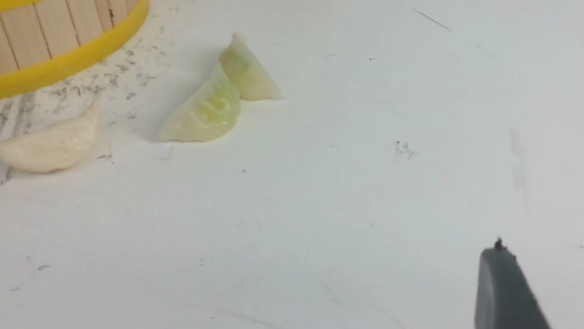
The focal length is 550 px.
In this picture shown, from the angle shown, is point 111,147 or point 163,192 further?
point 111,147

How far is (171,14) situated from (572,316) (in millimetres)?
328

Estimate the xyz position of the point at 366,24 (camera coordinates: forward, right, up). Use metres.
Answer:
(0.406, 0.055, 0.103)

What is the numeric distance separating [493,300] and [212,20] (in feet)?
1.169

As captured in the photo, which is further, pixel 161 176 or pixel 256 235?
pixel 161 176

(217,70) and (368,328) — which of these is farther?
(217,70)

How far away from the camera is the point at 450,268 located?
9.98 inches

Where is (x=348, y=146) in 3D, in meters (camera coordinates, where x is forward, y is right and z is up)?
(0.313, 0.032, 0.010)

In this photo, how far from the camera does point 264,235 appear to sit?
270 millimetres

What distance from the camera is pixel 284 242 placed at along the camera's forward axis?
266 mm

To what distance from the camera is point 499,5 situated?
425mm

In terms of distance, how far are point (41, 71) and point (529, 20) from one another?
1.113 feet

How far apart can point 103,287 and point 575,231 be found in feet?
0.732

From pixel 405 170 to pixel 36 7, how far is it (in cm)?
22.5

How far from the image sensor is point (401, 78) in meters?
0.358

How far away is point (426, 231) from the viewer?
269 mm

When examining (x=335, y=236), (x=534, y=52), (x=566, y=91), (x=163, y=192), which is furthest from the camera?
(x=534, y=52)

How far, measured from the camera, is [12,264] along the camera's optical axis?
0.857 ft

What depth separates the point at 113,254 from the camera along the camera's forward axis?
26.4 cm

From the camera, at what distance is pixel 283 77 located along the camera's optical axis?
360 millimetres

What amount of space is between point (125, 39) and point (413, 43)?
0.198 meters

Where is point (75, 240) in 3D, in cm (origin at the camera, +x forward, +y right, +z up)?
(27.0, -10.0, -3.5)

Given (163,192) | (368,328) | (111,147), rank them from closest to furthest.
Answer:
(368,328) < (163,192) < (111,147)
